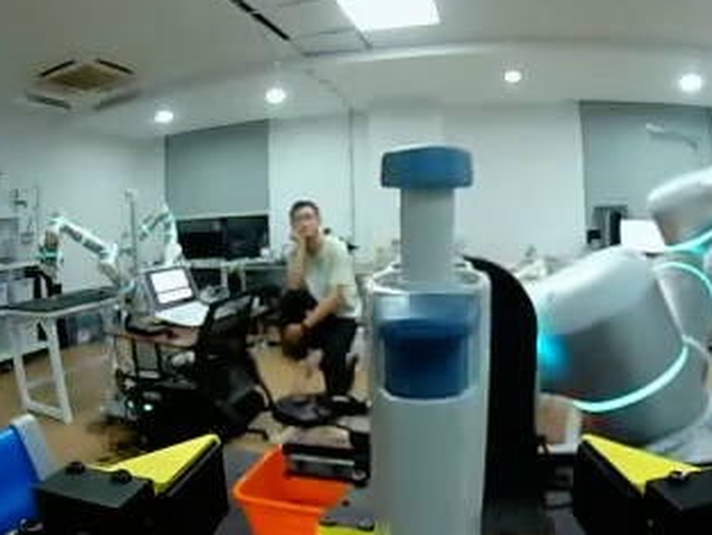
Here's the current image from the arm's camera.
Give me the direct distance from the spot at (x=17, y=37) to the spot at (x=690, y=114). I need it in feet. Reply in plain English.
Answer: The spot at (x=17, y=37) and the spot at (x=690, y=114) are 21.6ft apart.
Please compute the straight-line distance between the spot at (x=230, y=212) and the spot at (x=276, y=253). I need it in feet. Reply in plain English.
Answer: The distance from the spot at (x=230, y=212) to the spot at (x=276, y=253) is 2.9ft.
If you measured straight from the spot at (x=158, y=196) to the spot at (x=246, y=92) with a ruler, what would you get, in feet? Reply in plain English.
Answer: Going straight from the spot at (x=158, y=196) to the spot at (x=246, y=92) covers 8.4ft.
How much more remote from the camera is the spot at (x=230, y=212) than the spot at (x=690, y=114), in feet? Reply in plain English.
Answer: The spot at (x=230, y=212) sits deeper in the scene than the spot at (x=690, y=114), by 5.2ft.
Could you estimate how far the spot at (x=572, y=48) is from the camera, in feet? Reply in plain English.
Answer: The depth of the spot at (x=572, y=48) is 10.9ft.
Find the distance between the spot at (x=17, y=37) and the camera. I need it in feet. Reply in plain English.
Answer: The spot at (x=17, y=37) has a depth from the camera of 8.0ft.
What depth does the camera see the spot at (x=276, y=253) at, in feet? Reply in plain English.
Answer: Relative to the camera, the spot at (x=276, y=253) sits at a depth of 19.1ft.
